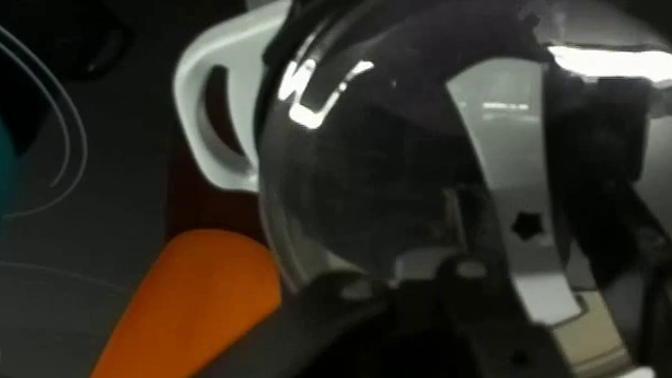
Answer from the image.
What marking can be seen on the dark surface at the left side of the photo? Thin, pale curved lines run across it.
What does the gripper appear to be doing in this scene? It seems to be reaching for or handling a pot or its lid.
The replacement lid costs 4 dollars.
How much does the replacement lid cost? The replacement lid costs 4 dollars.
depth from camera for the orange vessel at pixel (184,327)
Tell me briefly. Somewhere near 31cm.
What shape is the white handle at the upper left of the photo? It is a rounded loop with an opening through the middle.
